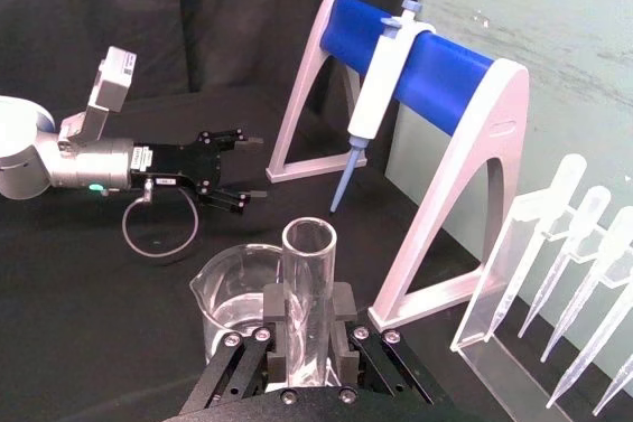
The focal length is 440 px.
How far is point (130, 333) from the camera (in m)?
0.43
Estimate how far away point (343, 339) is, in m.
0.14
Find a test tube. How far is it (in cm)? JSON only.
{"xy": [308, 236], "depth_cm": 14.3}
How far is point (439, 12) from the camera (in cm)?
89.4
